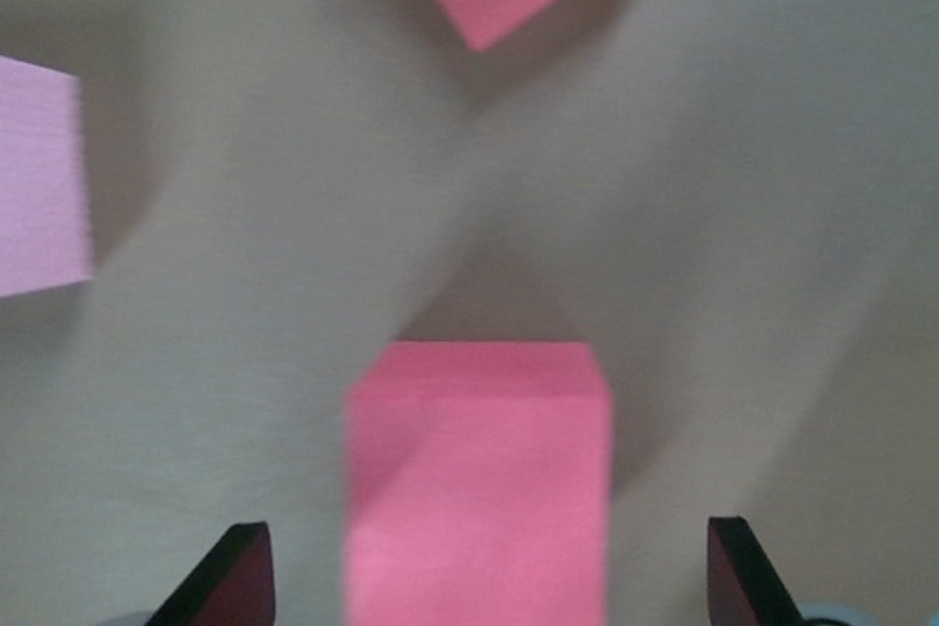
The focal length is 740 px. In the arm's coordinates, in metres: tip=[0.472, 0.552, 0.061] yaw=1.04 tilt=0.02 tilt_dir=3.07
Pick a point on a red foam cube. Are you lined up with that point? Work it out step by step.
Red foam cube: pixel (479, 491)
Spot straight below the gripper: (490, 530)
Gap right in the picture ≈ -0.002 m
Gap up in the picture ≈ 0.009 m
Picture right, in the arm's axes = (cos(yaw), sin(yaw)) = (cos(1.04), sin(1.04)) = (0.506, 0.862)
Picture up, in the arm's axes = (-sin(yaw), cos(yaw)) = (-0.862, 0.506)
Move = gap right · picture right + gap up · picture up = -0.002 · (0.506, 0.862) + 0.009 · (-0.862, 0.506) = (-0.009, 0.003) m
New position = tip + move = (0.472, 0.552) + (-0.009, 0.003) = (0.463, 0.555) m
Distance to move = √((-0.009)² + 0.003²) = 0.009 m
Lined up (within 0.02 m)? 0.009 < 0.02, so yes
